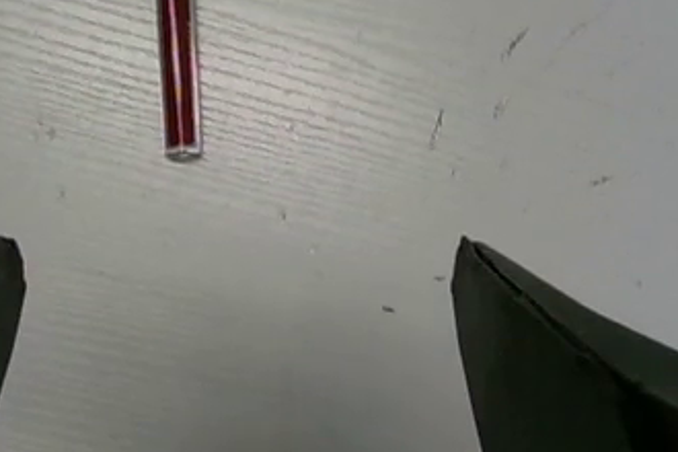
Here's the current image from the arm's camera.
Query: Say how far the tool tip is from the slim black-and-red lipstick tube seen at (179,64).
Result: 0.156 meters
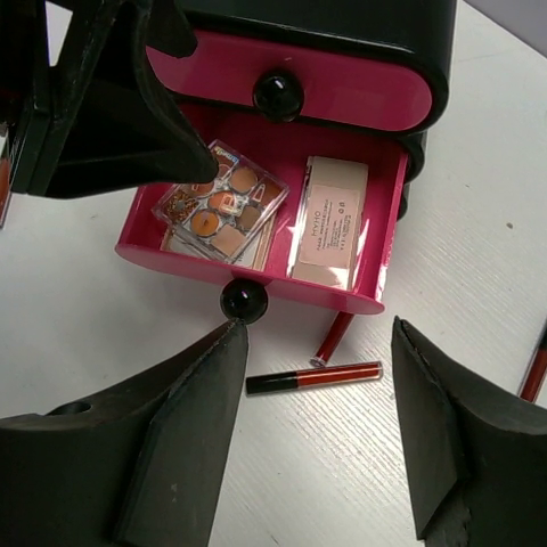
Query: Say how far the tool tip is from the black knob seen at (277,97).
Result: 0.163 meters
